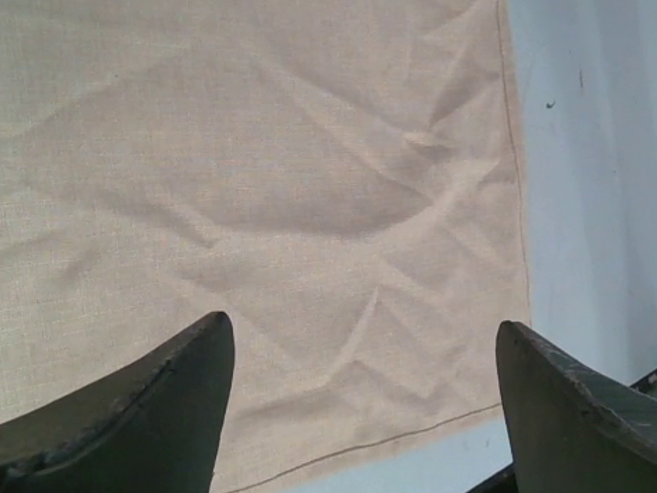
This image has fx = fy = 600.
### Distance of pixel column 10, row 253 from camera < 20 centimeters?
No.

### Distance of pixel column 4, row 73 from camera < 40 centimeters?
Yes.

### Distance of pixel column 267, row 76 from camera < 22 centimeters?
No.

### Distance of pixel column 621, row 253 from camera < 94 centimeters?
Yes.

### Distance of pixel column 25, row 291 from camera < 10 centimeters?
No.

